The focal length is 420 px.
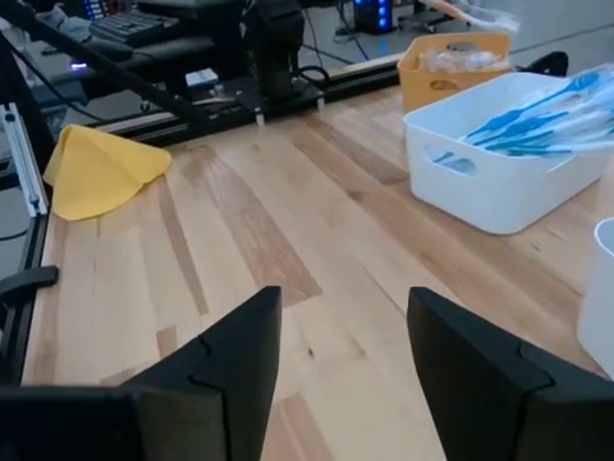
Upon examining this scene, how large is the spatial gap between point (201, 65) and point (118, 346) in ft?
2.670

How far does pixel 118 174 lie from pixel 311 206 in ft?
0.815

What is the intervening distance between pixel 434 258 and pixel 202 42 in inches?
32.82

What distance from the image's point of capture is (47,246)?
445mm

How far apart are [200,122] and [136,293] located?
357 mm

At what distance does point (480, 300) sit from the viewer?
315 mm

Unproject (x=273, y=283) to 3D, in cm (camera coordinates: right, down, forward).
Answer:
(-2.9, 4.6, 35.7)

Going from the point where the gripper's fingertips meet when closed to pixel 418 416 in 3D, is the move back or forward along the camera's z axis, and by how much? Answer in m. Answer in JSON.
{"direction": "forward", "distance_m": 0.137}

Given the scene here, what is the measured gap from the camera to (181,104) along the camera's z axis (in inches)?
24.24

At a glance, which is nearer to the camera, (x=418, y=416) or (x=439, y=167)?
(x=418, y=416)

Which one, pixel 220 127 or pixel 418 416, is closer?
pixel 418 416

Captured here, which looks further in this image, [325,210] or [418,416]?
[325,210]

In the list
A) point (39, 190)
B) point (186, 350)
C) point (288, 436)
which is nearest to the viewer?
point (186, 350)

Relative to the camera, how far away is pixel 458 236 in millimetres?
380

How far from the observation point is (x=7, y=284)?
0.381 meters

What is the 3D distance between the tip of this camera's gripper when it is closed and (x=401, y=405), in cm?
17.5

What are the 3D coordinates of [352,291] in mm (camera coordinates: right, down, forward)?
(37, 49, 339)

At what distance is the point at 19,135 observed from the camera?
1.726 ft

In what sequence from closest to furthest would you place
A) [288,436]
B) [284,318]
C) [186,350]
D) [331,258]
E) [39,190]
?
[186,350]
[288,436]
[284,318]
[331,258]
[39,190]

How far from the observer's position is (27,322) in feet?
1.150

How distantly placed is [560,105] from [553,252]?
5.82 inches

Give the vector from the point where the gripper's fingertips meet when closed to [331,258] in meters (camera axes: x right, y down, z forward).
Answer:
(0.012, 0.006, 0.266)

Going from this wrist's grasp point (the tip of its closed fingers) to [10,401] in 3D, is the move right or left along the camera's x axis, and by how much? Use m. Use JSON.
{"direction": "left", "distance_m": 0.036}

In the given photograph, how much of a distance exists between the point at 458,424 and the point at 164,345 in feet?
0.908

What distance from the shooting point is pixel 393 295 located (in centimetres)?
32.9

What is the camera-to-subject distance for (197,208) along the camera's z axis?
47.5 cm

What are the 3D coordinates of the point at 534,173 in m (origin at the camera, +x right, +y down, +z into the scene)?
(0.181, -0.045, 0.331)
